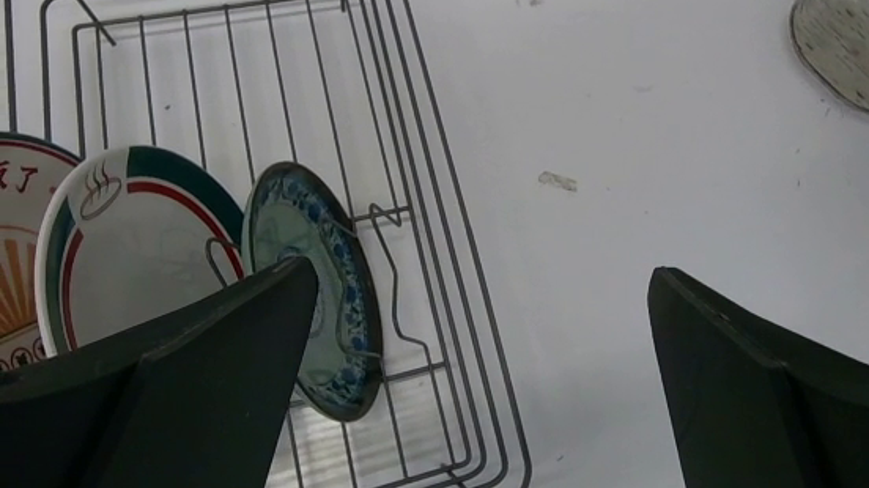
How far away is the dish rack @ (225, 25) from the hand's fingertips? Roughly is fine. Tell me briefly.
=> Roughly 0.42 m.
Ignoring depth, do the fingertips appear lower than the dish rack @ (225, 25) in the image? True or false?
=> True.
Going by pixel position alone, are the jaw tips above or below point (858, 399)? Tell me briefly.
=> The jaw tips appear above point (858, 399) in the image.
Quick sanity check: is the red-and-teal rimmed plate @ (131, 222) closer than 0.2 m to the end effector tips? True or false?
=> False
